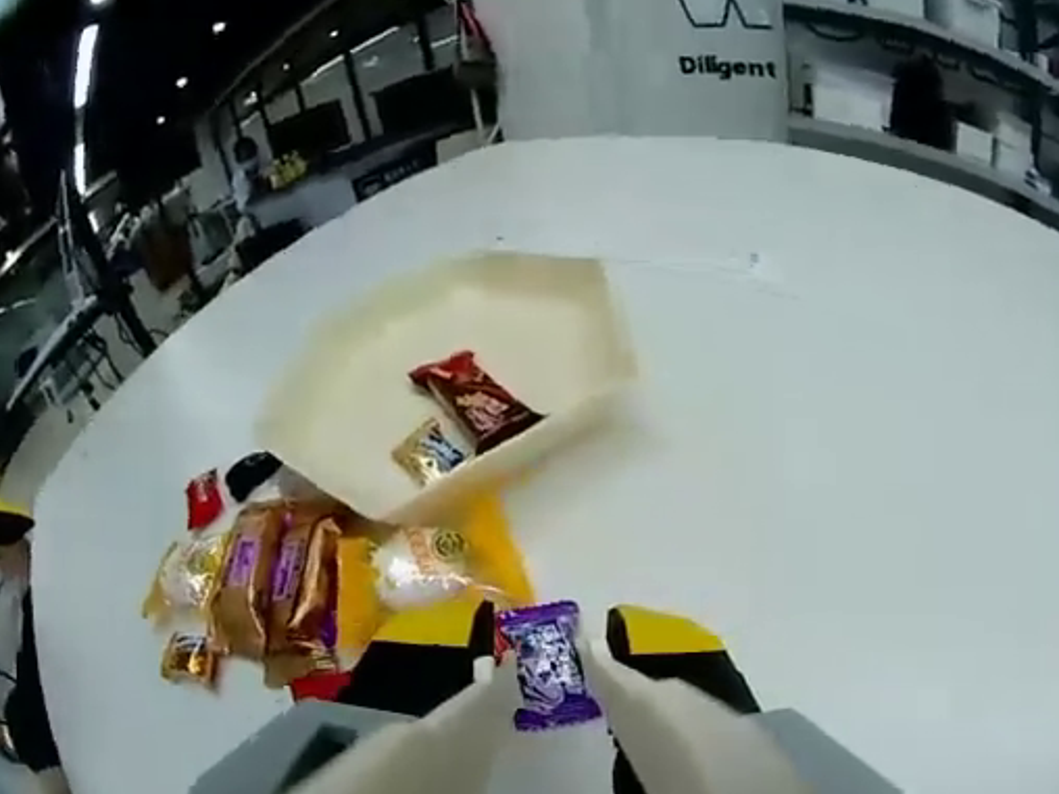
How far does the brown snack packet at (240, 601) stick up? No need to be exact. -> 17 mm
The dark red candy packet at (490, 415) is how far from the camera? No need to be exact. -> 193 mm
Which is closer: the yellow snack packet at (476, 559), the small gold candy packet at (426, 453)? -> the yellow snack packet
